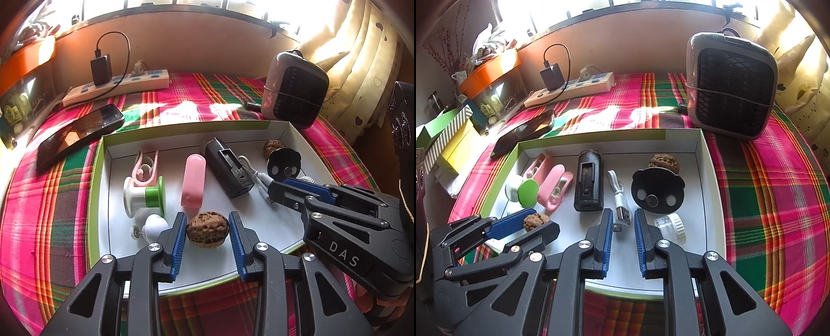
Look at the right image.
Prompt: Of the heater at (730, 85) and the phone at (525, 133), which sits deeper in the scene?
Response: the phone

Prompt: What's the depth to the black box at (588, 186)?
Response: approx. 144 mm

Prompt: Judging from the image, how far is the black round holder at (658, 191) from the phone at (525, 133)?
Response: approx. 269 mm

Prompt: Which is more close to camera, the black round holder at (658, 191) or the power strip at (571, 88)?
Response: the black round holder

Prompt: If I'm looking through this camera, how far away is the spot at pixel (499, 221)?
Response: approx. 110 mm

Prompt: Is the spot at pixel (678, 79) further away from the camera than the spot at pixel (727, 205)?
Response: yes

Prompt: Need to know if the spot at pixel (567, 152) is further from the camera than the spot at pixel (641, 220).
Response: yes

